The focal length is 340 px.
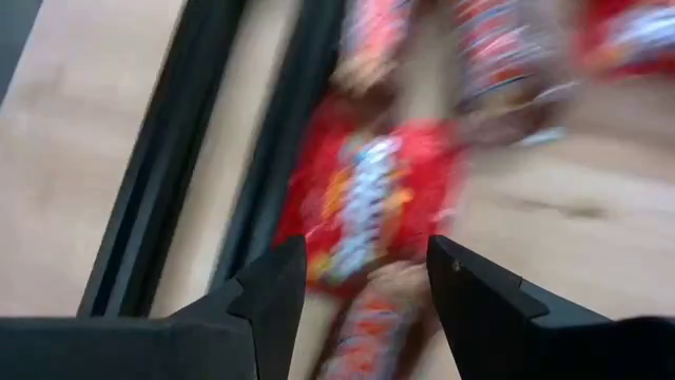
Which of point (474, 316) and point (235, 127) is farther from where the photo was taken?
point (235, 127)

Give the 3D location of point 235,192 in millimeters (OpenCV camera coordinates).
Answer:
(-47, 0, 156)

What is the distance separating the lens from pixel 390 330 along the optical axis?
138 mm

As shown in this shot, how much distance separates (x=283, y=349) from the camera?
0.254 feet

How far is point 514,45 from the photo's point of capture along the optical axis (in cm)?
13.4

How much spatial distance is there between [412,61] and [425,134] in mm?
36

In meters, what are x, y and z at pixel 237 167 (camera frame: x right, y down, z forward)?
(-0.047, -0.012, 0.158)

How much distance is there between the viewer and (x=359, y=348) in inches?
5.48

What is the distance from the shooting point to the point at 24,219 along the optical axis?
0.176 m

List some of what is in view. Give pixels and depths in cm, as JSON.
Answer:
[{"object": "black frame rail", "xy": [269, 149], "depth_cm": 14.9}, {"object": "red packet", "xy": [369, 206], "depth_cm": 14.2}]

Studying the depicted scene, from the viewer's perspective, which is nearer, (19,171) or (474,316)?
(474,316)

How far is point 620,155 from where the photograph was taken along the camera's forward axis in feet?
0.450

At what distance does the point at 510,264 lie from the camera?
13.8 centimetres

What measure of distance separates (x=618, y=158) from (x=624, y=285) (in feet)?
0.164

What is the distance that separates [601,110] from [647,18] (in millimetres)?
36

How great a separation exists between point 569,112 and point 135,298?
0.196 meters

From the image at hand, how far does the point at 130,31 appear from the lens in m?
0.184

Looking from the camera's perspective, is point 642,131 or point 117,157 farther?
point 117,157
